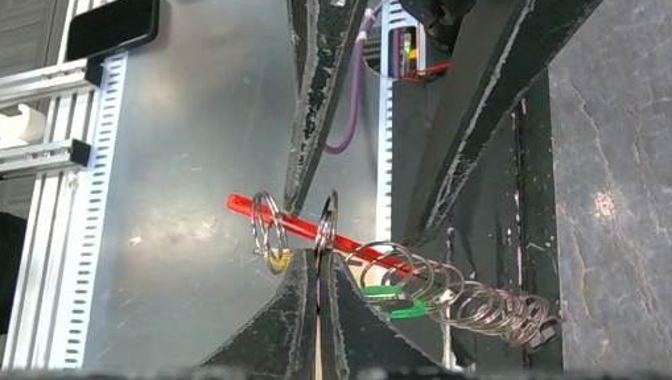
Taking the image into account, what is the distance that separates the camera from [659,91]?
0.474 meters

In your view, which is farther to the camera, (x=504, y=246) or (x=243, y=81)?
(x=243, y=81)

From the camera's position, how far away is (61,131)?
0.734 metres

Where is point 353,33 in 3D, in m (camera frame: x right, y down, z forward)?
(0.004, -0.032, 0.118)

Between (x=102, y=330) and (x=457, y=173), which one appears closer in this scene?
(x=457, y=173)

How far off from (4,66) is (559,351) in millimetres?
2294

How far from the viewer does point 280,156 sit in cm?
59.5

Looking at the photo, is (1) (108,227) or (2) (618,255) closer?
(2) (618,255)

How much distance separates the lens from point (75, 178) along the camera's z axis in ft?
2.299

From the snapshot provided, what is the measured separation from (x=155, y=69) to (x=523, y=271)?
0.489m

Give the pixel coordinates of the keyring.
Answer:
(325, 223)

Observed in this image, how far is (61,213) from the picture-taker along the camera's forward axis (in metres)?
0.696

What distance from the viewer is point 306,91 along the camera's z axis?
0.123 m

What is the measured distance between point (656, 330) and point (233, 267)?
381 millimetres

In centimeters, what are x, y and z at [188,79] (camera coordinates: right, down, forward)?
(-17.6, -13.1, 67.3)

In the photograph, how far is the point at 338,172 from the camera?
1.852ft

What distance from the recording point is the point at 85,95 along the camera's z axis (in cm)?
73.2

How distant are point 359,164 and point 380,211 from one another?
54mm
